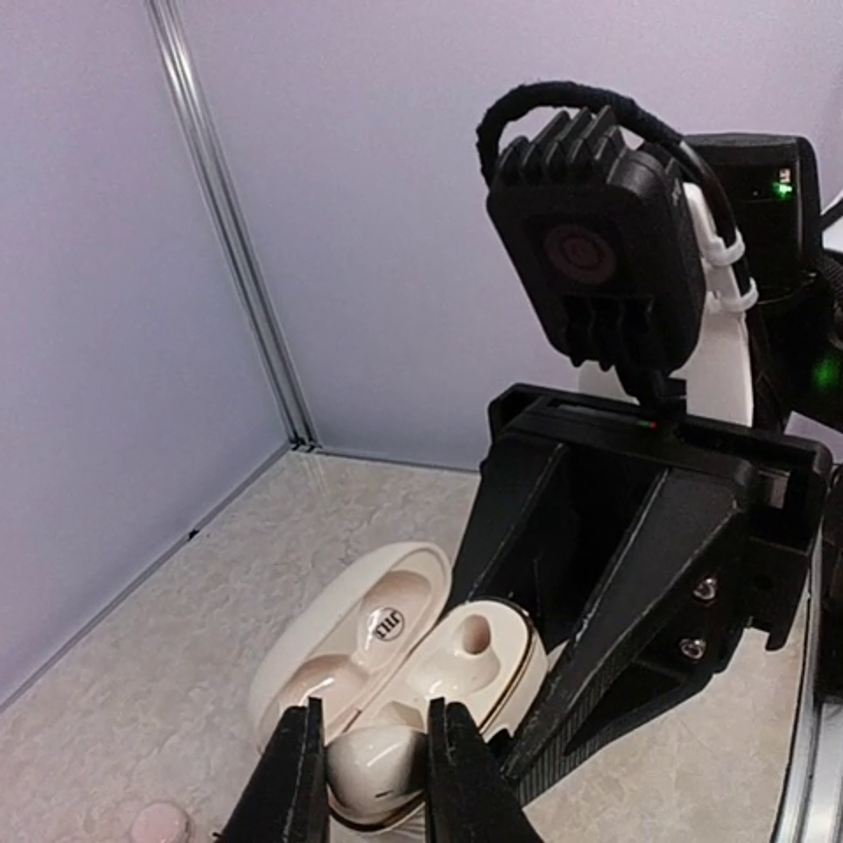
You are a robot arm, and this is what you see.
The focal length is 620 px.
gripper advance to level with the charging case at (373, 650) ... 21 mm
measured fingertip distance to the earbud at (376, 763) ... 7 mm
